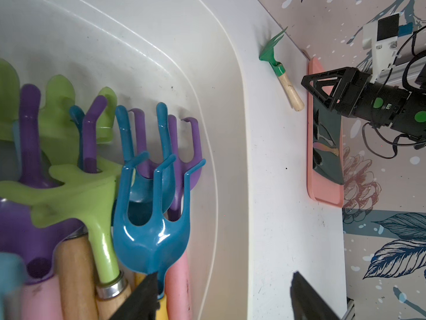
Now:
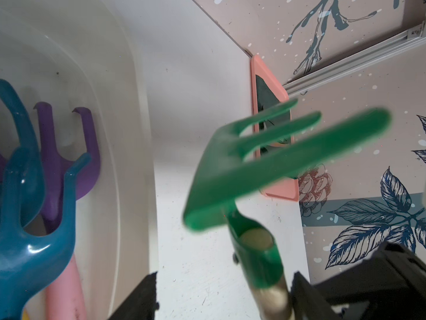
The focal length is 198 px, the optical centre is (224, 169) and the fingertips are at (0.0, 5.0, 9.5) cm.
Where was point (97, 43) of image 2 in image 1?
[211, 66]
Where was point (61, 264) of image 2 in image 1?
[184, 246]
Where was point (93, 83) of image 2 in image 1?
[199, 97]
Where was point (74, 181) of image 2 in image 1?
[189, 180]
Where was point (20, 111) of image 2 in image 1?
[164, 124]
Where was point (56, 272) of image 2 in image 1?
[181, 252]
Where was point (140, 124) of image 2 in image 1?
[245, 138]
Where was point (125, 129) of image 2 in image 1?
[229, 139]
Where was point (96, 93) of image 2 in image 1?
[201, 105]
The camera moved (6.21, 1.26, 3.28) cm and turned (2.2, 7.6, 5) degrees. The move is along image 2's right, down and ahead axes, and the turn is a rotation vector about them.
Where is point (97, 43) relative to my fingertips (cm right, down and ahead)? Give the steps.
In image 1: (211, 66)
Lens distortion: small
Without the rotation = (211, 66) rotated by (-2.2, -7.6, -5) degrees = (176, 76)
Disparity in x = 176 − 97 = 79 px
Pixels from centre = 176 − 224 = -48 px
Depth = (focal length × move right − pixels from centre × move ahead) / disparity = (198 × 6.21 − (-48) × 3.28) / 79 = (1229.58 − (-157.44)) / 79 = 1387.02 / 79 = 17.6 cm
Right of the camera ≈ -11.3 cm
Down from the camera ≈ -10.5 cm
From the fingertips = (right, down, depth) − fingertips = (-11.3, -10.5, 17.6) − (0.0, 5.0, 9.5) = (-11.3, -15.5, 8.1) cm
Between the fingers? no
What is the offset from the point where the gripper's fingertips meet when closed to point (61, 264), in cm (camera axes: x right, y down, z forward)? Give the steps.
In image 1: (184, 246)
Lens distortion: small
Without the rotation = (184, 246) rotated by (-2.2, -7.6, -5) degrees = (163, 262)
Disparity in x = 163 − 61 = 102 px
Pixels from centre = 163 − 224 = -61 px
Depth = (focal length × move right − pixels from centre × move ahead) / disparity = (198 × 6.21 − (-61) × 3.28) / 102 = (1229.58 − (-200.08)) / 102 = 1429.66 / 102 = 14.0 cm
Right of the camera ≈ -11.5 cm
Down from the camera ≈ 6.3 cm
From the fingertips = (right, down, depth) − fingertips = (-11.5, 6.3, 14.0) − (0.0, 5.0, 9.5) = (-11.5, 1.3, 4.5) cm
Between the fingers? no
